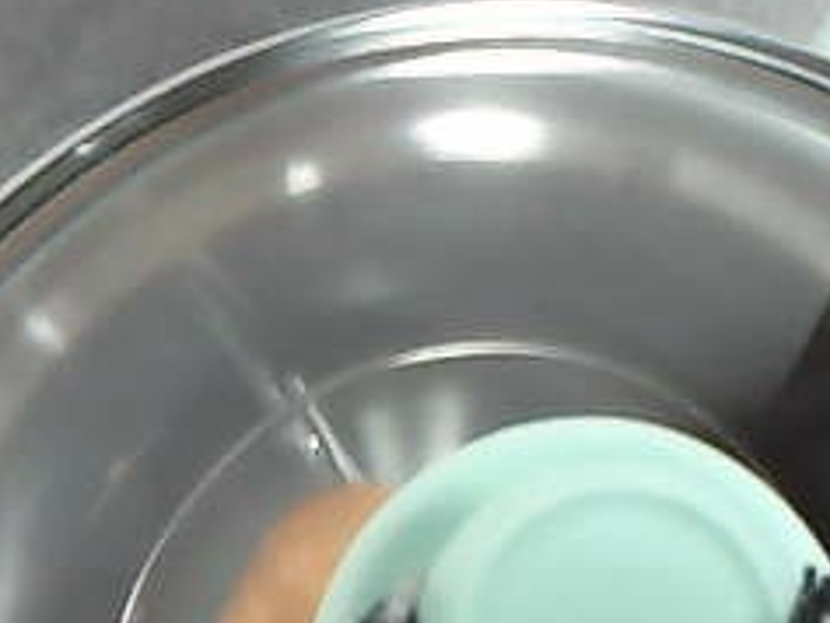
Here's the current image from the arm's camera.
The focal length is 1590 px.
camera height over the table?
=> 0.334 metres
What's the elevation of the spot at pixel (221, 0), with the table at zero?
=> 0.000 metres
